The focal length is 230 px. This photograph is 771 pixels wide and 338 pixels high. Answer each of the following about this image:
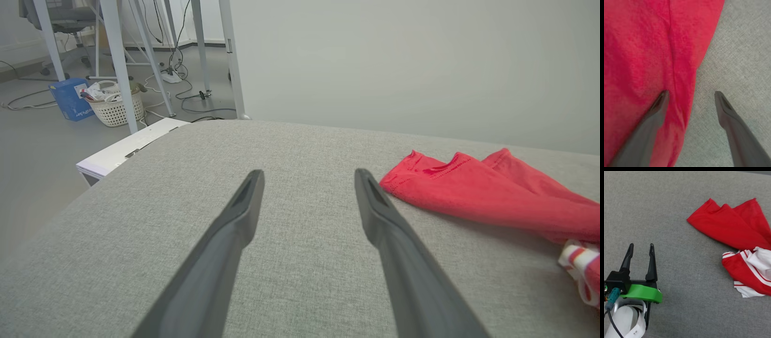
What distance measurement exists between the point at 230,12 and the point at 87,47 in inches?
89.10

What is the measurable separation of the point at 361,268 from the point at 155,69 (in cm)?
133.9

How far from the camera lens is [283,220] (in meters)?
0.23

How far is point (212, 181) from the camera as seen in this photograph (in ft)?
0.91

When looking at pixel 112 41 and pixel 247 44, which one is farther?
pixel 112 41

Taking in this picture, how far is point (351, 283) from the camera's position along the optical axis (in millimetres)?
178

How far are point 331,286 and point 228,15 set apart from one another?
0.62 m

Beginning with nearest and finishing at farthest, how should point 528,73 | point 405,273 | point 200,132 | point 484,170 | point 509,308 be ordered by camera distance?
point 405,273
point 509,308
point 484,170
point 200,132
point 528,73

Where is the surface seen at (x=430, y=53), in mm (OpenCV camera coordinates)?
(288, -239, 499)

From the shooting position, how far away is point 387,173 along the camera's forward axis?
0.936 feet

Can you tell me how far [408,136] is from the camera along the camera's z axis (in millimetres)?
382

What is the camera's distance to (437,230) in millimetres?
214

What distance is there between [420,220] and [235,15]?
0.60 metres

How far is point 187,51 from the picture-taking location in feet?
8.68

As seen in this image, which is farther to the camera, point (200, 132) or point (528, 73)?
point (528, 73)

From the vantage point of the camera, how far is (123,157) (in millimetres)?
652

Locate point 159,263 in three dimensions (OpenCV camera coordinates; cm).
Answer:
(-12.1, 8.8, 19.3)

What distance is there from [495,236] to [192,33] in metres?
3.27

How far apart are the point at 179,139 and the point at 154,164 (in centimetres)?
7.3

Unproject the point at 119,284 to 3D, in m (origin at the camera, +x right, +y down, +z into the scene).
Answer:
(-0.147, 0.100, 0.179)

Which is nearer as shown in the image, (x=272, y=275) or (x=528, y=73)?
(x=272, y=275)

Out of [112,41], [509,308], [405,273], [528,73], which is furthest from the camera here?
[112,41]

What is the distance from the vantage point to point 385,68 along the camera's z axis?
0.54m
